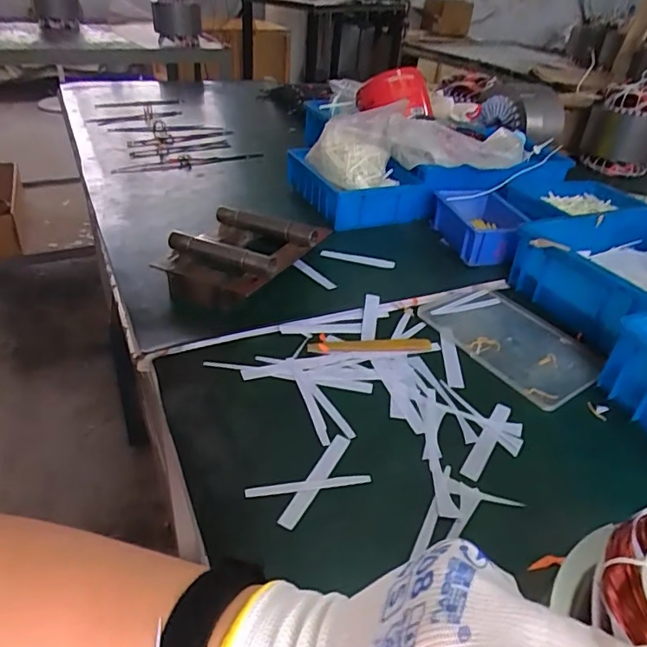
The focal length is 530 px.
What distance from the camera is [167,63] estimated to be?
159.5 cm

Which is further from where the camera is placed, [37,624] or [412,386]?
[412,386]

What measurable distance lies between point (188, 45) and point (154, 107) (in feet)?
2.046

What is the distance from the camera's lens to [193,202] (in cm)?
86.2

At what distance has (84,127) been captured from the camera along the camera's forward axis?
1153 mm

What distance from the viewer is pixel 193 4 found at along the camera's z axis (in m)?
1.656

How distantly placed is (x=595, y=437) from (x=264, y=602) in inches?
15.01

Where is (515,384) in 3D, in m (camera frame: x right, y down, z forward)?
(0.192, 0.061, 0.528)

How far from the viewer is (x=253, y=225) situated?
68.3 cm

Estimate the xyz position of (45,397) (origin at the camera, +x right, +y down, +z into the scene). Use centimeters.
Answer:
(-84.2, 22.5, 160.1)

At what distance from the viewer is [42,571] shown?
0.252 meters

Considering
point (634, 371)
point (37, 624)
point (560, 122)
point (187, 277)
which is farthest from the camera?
point (560, 122)

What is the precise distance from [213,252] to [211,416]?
8.32 inches

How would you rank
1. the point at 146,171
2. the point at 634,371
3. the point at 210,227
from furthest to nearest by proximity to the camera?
the point at 146,171 → the point at 210,227 → the point at 634,371

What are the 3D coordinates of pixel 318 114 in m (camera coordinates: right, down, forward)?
(-0.009, -0.413, 1.043)

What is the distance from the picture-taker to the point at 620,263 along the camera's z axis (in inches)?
27.31

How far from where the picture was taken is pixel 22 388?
1.652 meters

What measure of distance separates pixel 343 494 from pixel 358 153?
53.6 centimetres

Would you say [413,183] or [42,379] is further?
[42,379]

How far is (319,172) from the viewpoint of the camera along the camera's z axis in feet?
2.727

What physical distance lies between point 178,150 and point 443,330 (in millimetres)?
703

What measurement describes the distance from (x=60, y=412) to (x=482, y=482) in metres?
1.458

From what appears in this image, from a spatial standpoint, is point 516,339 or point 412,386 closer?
point 412,386
